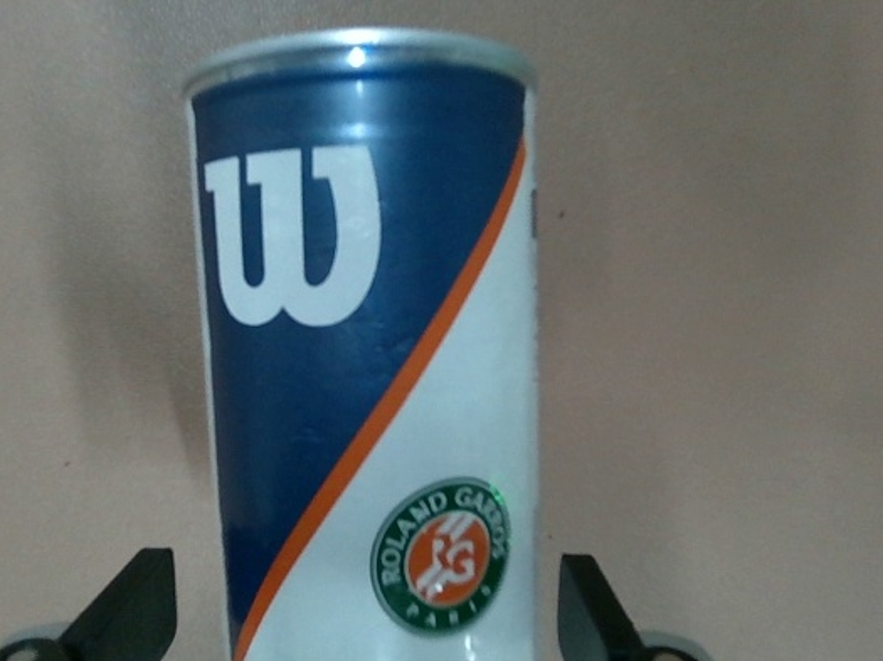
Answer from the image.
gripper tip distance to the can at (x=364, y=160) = 10.9 cm.
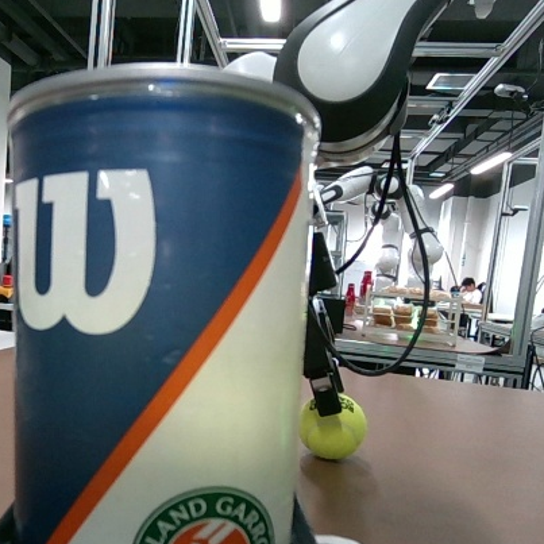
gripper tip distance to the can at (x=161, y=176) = 11.5 cm.
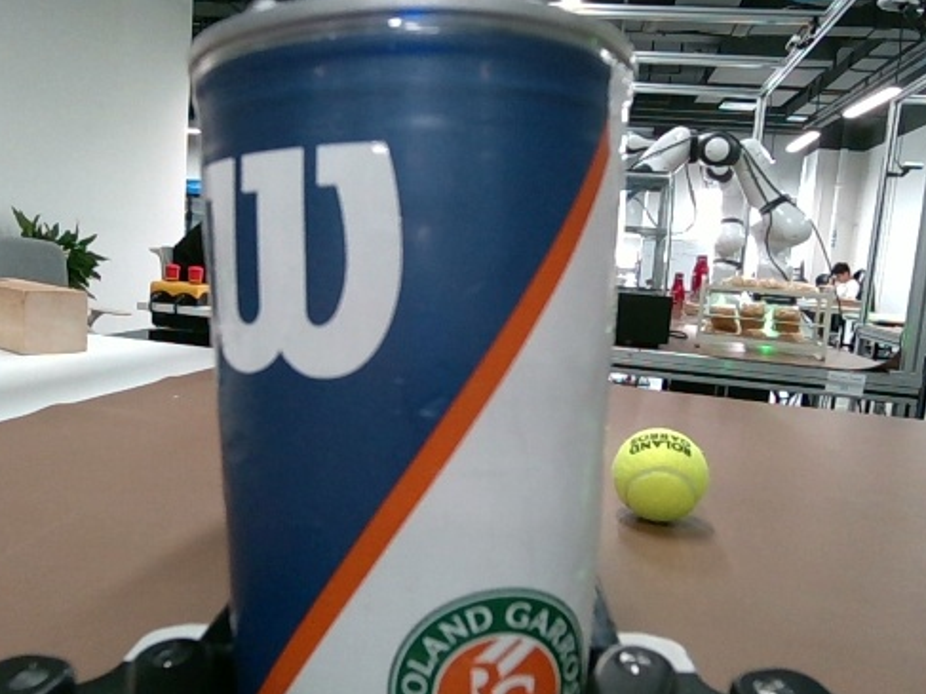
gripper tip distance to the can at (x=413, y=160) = 11.3 cm.
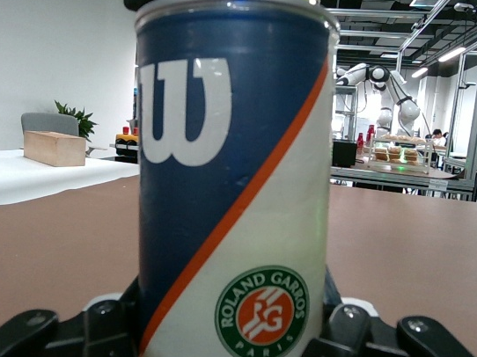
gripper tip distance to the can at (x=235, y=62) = 11.6 cm.
